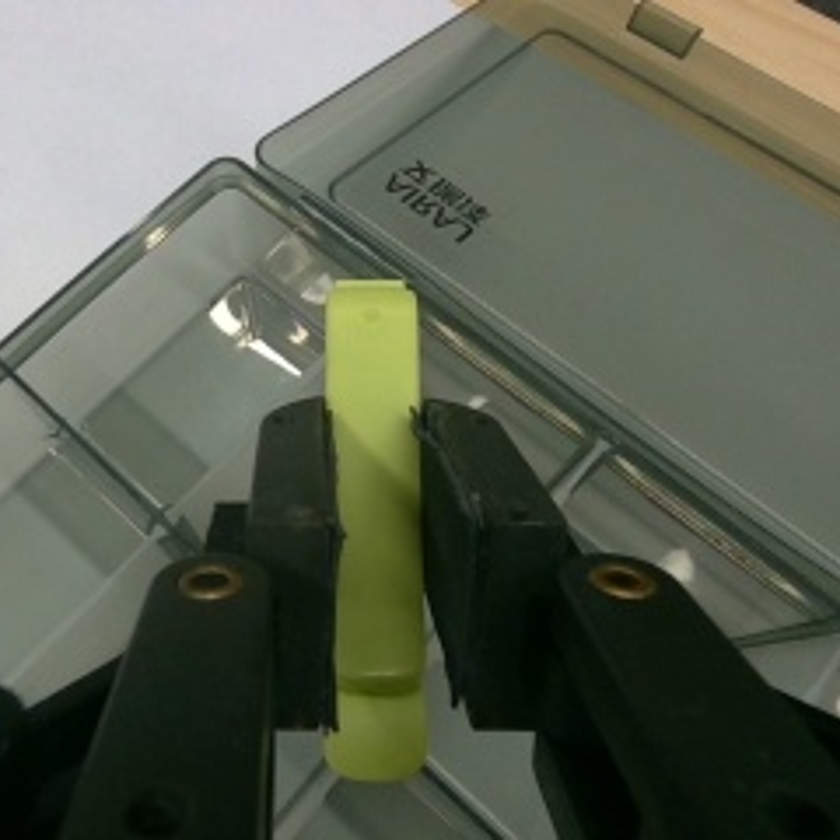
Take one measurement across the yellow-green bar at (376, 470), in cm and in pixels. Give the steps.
True size ≈ 6.9 cm
Endpoints: (376, 281), (376, 778)
Size in pixels = 778 − 281 = 497 px
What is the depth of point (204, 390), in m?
0.186
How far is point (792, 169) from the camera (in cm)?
21.0
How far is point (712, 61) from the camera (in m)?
0.221
